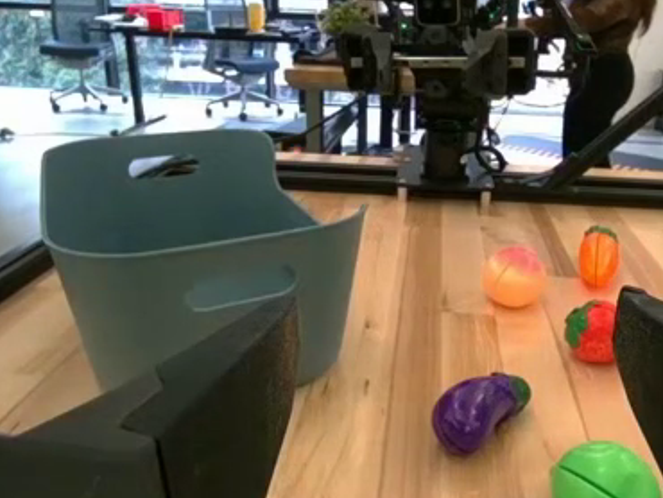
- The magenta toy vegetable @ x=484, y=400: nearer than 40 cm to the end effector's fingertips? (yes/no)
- Yes.
